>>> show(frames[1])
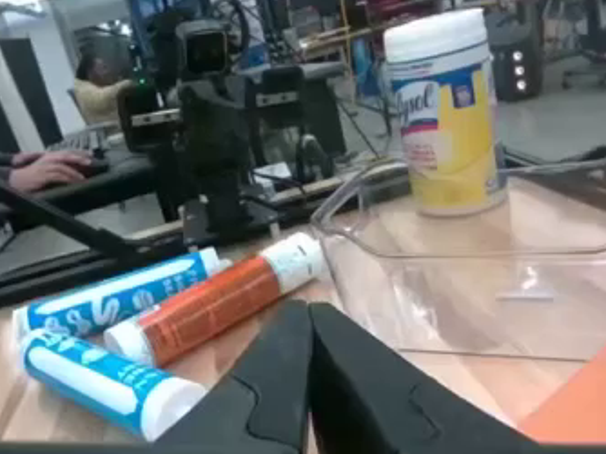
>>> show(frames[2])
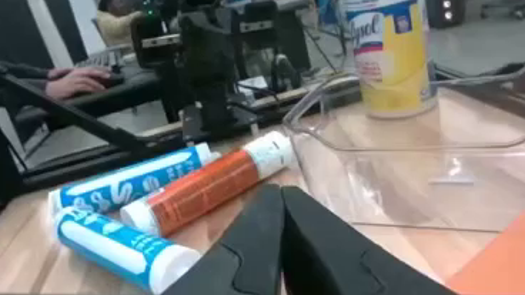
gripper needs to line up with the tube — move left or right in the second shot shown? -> Left.
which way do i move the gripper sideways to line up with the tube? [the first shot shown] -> Left.
